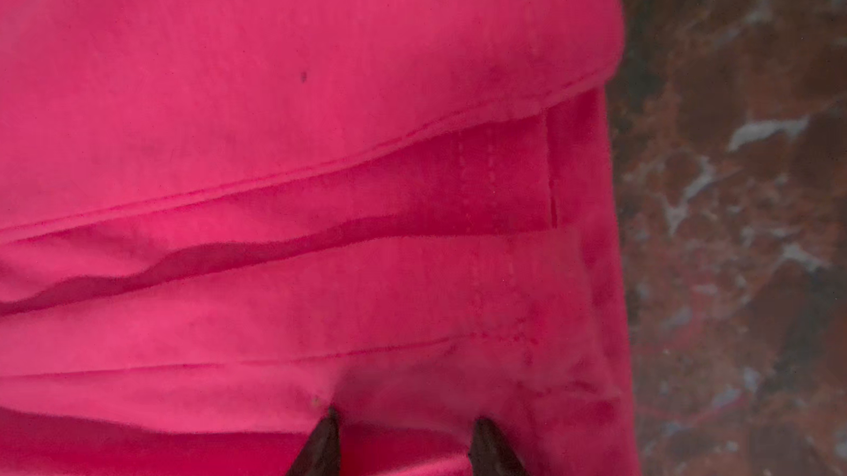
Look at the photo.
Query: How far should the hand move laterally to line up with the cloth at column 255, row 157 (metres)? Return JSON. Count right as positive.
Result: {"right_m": -0.032}
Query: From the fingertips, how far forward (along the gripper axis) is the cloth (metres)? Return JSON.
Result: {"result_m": 0.020}
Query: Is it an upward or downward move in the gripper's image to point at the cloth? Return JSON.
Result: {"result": "up"}
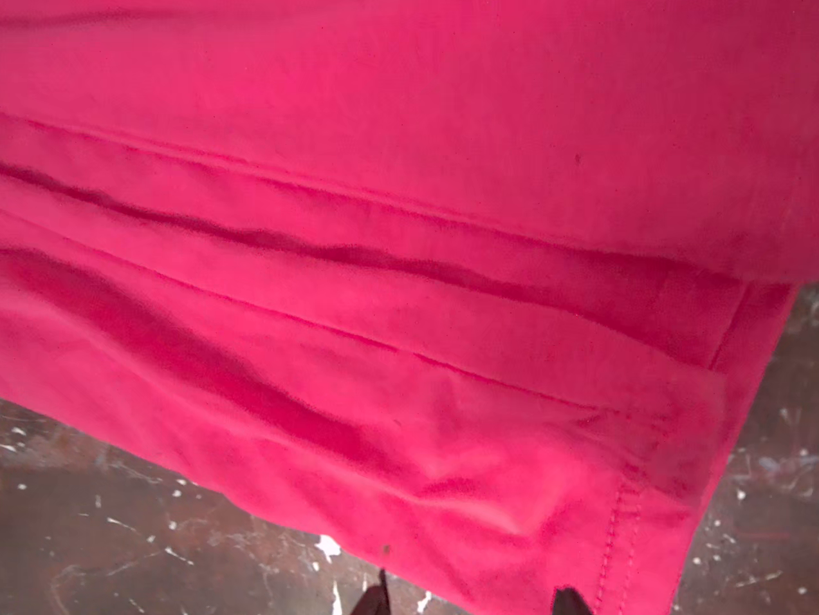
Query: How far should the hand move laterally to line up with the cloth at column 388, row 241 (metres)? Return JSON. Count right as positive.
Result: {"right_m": -0.021}
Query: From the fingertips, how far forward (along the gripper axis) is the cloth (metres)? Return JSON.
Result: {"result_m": 0.068}
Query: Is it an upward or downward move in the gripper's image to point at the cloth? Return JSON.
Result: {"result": "up"}
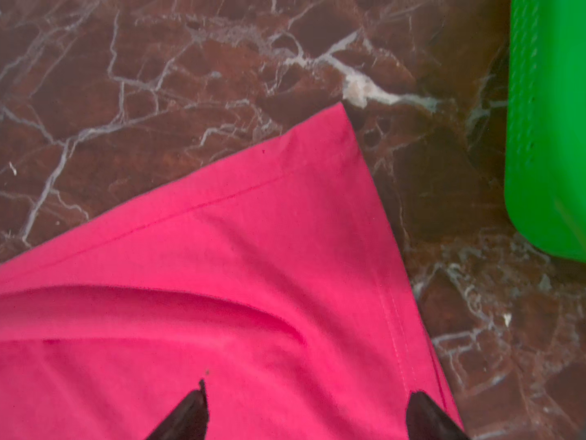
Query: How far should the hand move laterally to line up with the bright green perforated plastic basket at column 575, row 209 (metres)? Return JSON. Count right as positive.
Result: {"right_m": 0.080}
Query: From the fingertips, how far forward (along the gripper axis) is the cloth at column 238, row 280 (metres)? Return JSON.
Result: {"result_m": 0.095}
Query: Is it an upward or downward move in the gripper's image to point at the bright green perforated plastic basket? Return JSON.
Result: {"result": "up"}
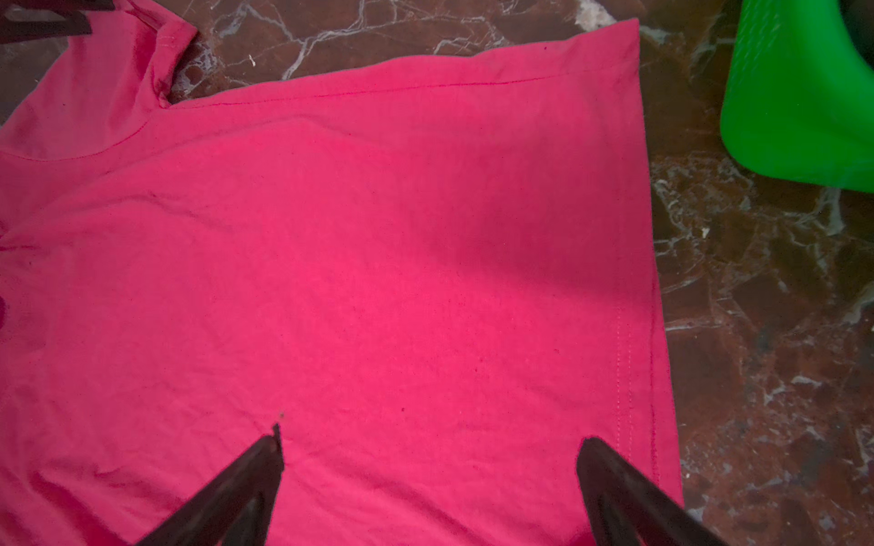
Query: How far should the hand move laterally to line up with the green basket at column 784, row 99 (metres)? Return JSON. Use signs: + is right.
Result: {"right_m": 0.171}
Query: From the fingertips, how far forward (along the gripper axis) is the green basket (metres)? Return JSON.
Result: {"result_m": 0.101}
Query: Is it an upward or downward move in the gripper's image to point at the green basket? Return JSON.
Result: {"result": "up"}
